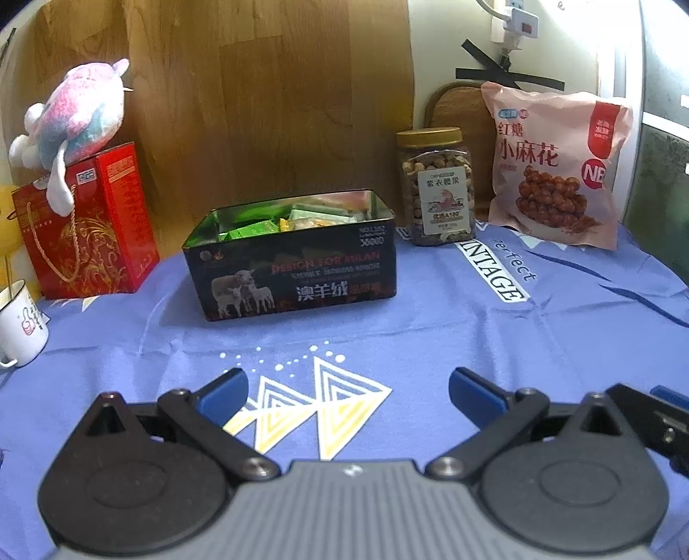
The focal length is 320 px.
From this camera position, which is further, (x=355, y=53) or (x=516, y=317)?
(x=355, y=53)

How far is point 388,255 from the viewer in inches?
11.57

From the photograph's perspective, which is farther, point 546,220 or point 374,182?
point 374,182

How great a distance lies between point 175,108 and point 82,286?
0.289 metres

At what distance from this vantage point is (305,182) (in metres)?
0.447

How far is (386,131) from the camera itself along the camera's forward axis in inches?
16.15

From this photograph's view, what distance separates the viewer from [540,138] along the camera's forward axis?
0.339 meters

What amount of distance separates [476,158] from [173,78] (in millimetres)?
464

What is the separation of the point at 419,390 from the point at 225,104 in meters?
0.418

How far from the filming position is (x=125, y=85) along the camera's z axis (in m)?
0.300

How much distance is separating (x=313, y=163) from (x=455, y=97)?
23.6 centimetres

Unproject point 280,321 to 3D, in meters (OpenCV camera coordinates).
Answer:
(-0.068, 0.023, 0.296)

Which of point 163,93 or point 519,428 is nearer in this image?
point 519,428

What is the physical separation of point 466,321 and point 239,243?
210 millimetres

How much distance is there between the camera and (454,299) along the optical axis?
0.985ft

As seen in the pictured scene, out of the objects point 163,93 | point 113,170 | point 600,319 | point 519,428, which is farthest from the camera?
point 163,93

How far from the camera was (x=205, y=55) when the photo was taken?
0.305 m

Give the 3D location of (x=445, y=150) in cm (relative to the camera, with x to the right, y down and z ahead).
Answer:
(11.4, -18.0, 35.4)

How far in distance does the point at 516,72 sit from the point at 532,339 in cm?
43.1

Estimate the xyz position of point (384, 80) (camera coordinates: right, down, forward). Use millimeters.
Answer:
(43, -292, 360)

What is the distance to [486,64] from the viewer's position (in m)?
0.365

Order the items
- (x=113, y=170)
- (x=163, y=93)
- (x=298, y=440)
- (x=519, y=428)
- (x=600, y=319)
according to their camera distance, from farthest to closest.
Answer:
1. (x=163, y=93)
2. (x=113, y=170)
3. (x=600, y=319)
4. (x=298, y=440)
5. (x=519, y=428)

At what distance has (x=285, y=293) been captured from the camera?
11.71 inches
